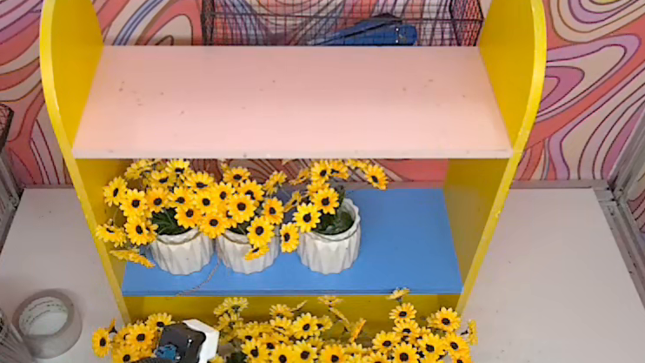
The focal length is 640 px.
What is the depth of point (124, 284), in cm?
91.2
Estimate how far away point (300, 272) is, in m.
0.923
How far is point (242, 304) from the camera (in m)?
0.912
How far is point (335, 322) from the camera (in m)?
0.883
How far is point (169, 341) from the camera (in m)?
0.540
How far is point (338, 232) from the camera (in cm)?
87.3
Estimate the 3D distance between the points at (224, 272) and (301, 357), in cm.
18.1
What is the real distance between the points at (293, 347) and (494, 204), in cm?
30.8
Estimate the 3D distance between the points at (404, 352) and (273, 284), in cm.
21.4
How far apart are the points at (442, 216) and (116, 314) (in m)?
0.515
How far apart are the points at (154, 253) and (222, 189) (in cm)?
16.5
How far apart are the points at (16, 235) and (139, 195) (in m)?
0.491
